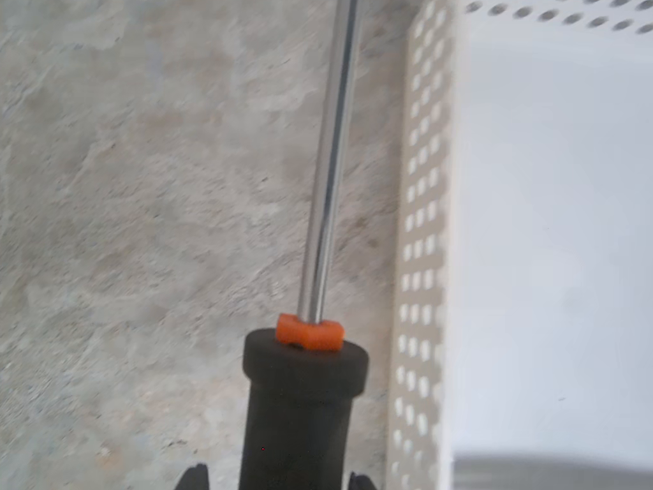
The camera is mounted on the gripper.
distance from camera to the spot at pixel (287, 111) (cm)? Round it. Approx. 25 cm
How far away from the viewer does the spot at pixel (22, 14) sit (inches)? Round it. Approx. 9 in
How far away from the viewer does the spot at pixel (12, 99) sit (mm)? Approx. 224 mm
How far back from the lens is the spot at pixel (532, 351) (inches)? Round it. Approx. 10 in
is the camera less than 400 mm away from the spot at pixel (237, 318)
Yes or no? Yes
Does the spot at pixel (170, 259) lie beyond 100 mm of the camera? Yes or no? Yes
